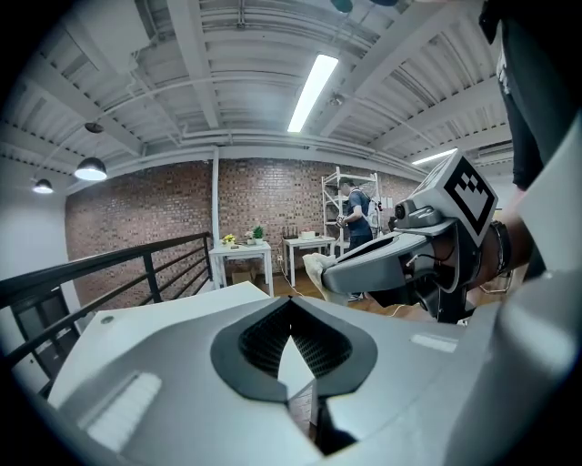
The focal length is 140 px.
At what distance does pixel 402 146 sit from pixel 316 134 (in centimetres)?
255.2

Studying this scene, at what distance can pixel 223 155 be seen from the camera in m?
2.231

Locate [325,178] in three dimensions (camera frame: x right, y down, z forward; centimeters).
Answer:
(71.0, -112.4, 279.9)

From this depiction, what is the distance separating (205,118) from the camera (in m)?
1.697

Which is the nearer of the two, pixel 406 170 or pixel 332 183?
pixel 332 183

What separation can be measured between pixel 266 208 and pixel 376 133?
2.974m

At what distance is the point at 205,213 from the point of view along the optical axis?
2262 millimetres

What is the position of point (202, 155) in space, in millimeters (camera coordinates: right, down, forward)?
(-1674, -1423, 2113)

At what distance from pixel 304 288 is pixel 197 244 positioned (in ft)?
6.738

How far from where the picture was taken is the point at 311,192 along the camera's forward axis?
277.0 centimetres

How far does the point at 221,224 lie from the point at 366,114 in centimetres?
336.1

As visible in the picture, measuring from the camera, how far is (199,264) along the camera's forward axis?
2.256 metres

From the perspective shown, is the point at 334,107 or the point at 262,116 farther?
the point at 262,116

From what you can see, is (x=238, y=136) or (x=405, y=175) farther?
(x=405, y=175)

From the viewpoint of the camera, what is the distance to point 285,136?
211.4 cm

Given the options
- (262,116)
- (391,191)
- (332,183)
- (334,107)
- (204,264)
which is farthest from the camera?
(391,191)

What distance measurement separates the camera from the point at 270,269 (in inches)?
70.84

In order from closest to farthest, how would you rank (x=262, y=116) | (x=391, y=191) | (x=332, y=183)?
(x=262, y=116), (x=332, y=183), (x=391, y=191)

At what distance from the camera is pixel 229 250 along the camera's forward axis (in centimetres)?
166.2

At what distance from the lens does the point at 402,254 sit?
8.7 centimetres

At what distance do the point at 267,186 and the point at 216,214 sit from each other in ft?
3.496

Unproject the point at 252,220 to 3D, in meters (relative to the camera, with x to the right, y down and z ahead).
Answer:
(-0.734, -0.195, 2.488)

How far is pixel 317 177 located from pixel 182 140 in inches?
105.23
